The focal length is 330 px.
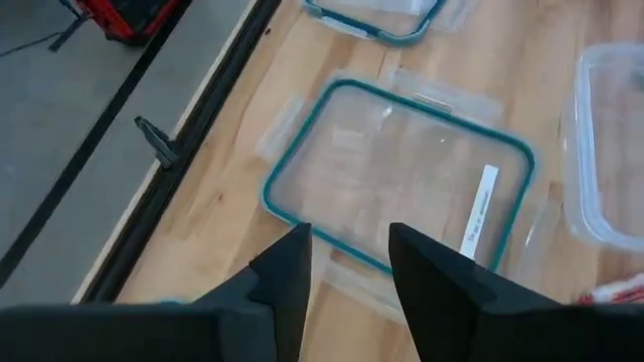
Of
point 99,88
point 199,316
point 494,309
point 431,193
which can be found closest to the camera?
point 199,316

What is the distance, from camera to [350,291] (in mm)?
289

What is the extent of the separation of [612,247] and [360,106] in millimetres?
265

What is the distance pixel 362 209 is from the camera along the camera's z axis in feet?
1.042

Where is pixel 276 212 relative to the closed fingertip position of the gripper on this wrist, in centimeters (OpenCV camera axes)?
(-5.8, 1.1, 21.6)

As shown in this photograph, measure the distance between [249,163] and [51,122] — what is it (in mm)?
1554

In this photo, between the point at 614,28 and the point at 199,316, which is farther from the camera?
the point at 614,28

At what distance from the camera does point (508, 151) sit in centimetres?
32.3

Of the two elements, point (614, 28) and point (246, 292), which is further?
point (614, 28)

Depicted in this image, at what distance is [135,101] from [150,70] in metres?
0.162

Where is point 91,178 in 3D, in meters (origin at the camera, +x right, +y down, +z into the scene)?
(-0.927, -0.016, 1.282)

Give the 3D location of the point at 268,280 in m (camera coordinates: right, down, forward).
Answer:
(-0.011, 0.020, 0.066)

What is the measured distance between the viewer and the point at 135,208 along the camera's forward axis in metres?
0.332

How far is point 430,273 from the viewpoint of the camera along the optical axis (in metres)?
0.076

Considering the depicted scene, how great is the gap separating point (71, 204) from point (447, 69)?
1.438m

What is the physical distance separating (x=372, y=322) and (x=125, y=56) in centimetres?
171.7

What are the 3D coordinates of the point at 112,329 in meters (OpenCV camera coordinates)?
(-0.023, 0.016, 0.035)

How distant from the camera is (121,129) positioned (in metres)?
1.354

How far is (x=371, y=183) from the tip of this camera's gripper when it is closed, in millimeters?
222

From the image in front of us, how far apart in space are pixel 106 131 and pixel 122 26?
1.552 feet

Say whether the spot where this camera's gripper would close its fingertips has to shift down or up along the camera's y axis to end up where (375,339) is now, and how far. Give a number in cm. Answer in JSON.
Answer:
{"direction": "down", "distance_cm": 11.3}

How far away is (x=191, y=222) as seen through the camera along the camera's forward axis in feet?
1.094

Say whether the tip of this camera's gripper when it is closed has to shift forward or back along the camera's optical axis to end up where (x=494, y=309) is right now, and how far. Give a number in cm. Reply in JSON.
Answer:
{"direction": "back", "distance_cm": 5.4}

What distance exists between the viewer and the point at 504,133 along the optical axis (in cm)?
33.0

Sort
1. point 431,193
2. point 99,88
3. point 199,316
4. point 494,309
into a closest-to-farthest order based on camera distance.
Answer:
point 199,316 → point 494,309 → point 431,193 → point 99,88

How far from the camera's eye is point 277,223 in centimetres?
32.3

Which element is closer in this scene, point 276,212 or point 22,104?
point 276,212
